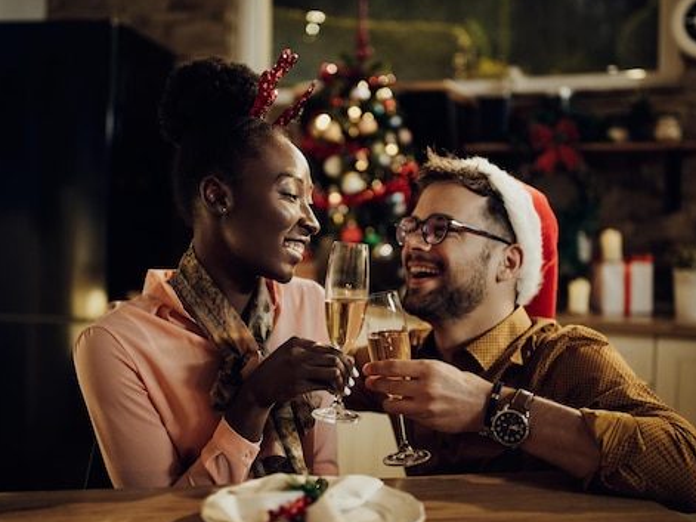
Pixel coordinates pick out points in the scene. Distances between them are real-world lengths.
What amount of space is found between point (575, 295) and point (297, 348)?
2480 mm

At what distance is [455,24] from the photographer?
420cm

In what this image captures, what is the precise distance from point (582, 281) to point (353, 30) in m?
1.89

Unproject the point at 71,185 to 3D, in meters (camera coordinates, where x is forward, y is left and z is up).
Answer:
(3.66, 1.23, 0.34)

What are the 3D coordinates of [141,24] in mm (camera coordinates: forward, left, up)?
(4605, 1162, 1328)

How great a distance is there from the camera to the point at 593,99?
154 inches

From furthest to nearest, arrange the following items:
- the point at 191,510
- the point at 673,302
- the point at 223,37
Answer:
the point at 223,37 > the point at 673,302 > the point at 191,510

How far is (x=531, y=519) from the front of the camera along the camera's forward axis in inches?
44.6

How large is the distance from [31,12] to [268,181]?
146 inches

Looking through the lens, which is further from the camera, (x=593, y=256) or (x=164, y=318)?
(x=593, y=256)

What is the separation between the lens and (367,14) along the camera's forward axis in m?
4.34

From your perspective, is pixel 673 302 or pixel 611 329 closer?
pixel 611 329

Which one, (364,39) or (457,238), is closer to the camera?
(457,238)

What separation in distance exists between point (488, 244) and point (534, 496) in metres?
0.66

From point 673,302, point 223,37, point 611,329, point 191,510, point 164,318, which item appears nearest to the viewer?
point 191,510

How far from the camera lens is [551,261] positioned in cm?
193

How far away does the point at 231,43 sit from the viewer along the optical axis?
4458 millimetres

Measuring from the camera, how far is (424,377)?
52.3 inches

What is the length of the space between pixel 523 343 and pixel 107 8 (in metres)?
3.82

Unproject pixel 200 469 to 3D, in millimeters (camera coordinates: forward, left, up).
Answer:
(1351, 245, -345)

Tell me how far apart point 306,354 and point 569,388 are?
1.89ft

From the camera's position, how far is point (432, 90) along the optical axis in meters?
3.80

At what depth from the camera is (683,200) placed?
12.3 feet
